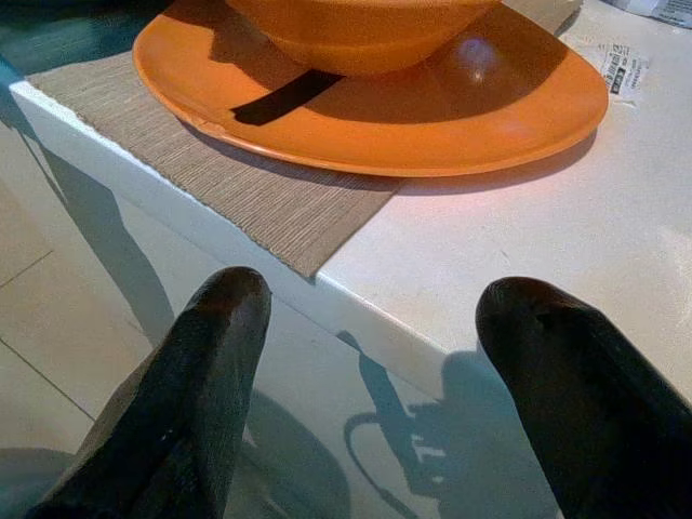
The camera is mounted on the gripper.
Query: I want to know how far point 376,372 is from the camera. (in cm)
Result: 20.8 cm
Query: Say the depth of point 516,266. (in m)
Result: 0.167 m
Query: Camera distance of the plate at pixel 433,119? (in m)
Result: 0.208 m
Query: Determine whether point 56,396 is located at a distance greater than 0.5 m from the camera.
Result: yes
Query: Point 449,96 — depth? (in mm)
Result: 220 mm
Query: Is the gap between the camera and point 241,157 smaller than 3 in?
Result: no
